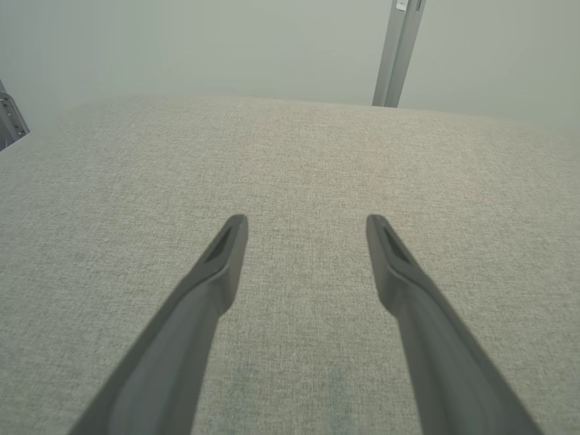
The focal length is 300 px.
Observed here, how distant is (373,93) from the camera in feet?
2.366

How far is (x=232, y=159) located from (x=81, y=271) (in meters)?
0.154

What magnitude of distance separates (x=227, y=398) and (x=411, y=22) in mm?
767

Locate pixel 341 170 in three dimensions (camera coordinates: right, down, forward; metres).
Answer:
(0.049, -0.046, 0.278)

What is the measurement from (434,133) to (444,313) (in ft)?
1.106

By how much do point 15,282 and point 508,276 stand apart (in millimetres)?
323

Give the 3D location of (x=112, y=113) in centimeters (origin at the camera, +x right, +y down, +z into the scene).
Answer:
(-22.9, -13.6, 37.9)

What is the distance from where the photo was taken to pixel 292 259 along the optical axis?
0.662ft

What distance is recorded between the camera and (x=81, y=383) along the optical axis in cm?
15.0

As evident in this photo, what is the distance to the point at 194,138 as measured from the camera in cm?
31.7

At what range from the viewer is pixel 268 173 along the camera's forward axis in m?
0.270

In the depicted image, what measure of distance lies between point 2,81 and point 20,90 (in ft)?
0.155

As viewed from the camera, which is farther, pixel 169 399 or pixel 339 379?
pixel 339 379

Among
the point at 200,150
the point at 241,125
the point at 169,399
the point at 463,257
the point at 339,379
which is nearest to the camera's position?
the point at 169,399

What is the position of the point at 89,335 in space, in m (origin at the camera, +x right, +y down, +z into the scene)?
(-0.111, 0.065, 0.165)

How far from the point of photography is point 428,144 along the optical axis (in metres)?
0.322

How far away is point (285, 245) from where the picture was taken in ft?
0.688

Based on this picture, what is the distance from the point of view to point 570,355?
16.1 cm

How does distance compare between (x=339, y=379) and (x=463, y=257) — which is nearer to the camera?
(x=339, y=379)

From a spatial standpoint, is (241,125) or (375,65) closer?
(241,125)

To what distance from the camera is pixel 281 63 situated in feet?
2.245

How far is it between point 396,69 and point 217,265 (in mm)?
766

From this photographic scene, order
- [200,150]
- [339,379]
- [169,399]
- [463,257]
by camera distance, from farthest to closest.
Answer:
[200,150], [463,257], [339,379], [169,399]
